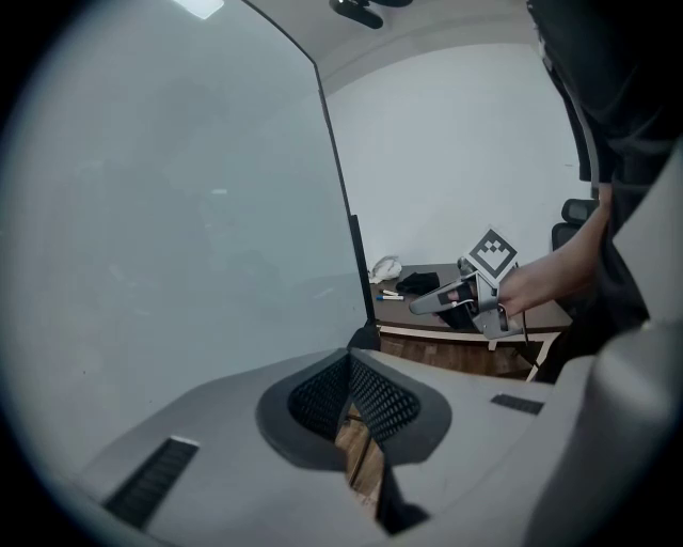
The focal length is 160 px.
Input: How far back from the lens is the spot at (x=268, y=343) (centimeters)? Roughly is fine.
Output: 18 cm, roughly.
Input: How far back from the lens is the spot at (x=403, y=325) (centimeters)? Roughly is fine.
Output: 57 cm, roughly.
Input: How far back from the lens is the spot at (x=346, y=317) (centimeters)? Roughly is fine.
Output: 36 cm, roughly.
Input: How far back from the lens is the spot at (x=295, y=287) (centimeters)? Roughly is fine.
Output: 23 cm, roughly.
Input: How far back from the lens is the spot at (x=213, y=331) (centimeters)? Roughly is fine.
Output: 13 cm, roughly.
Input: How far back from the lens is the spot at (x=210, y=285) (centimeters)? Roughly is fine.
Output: 13 cm, roughly.
